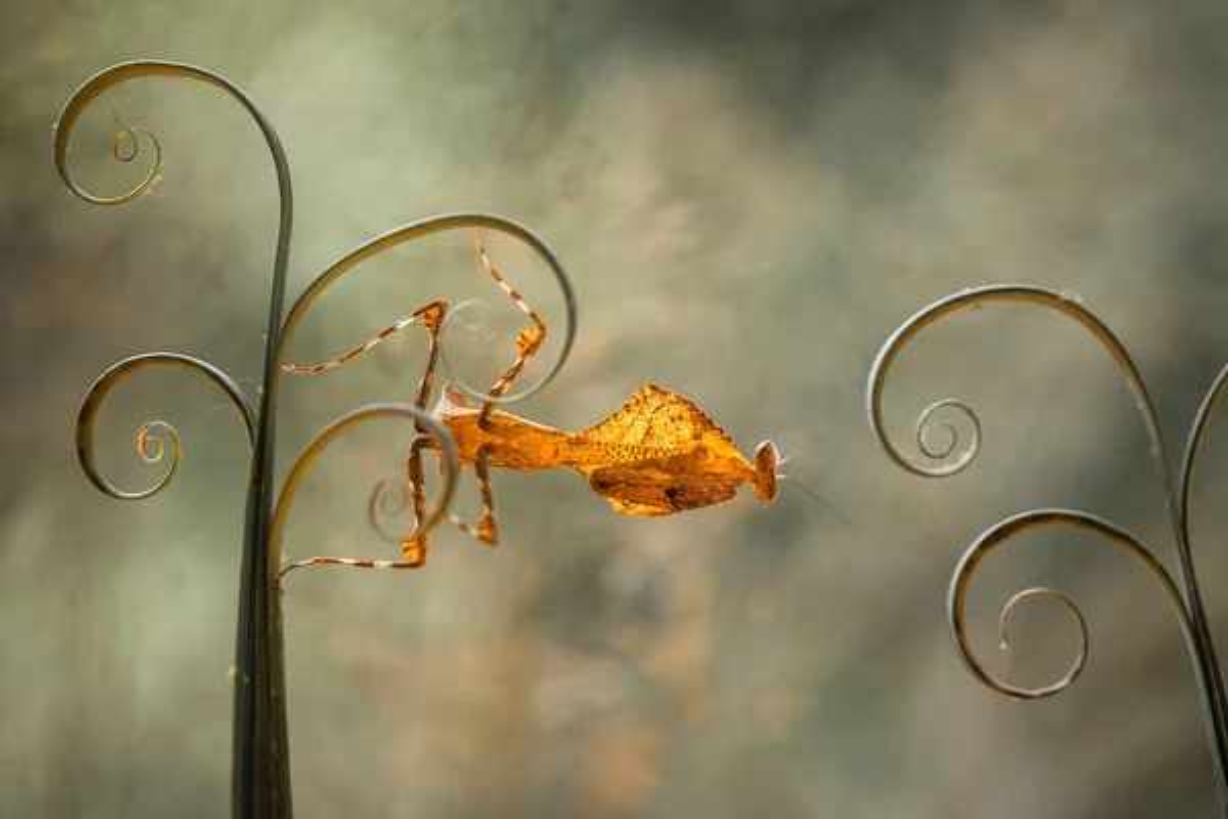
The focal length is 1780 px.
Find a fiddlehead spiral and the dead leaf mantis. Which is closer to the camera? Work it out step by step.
Fiddlehead spiral: pixel (424, 232), depth ≈ 14.9 cm
Dead leaf mantis: pixel (604, 455), depth ≈ 17.4 cm
Compare the depths: 14.9 < 17.4
Closer: fiddlehead spiral
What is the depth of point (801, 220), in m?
0.201
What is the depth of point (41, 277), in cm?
20.9
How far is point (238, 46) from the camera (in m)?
0.212
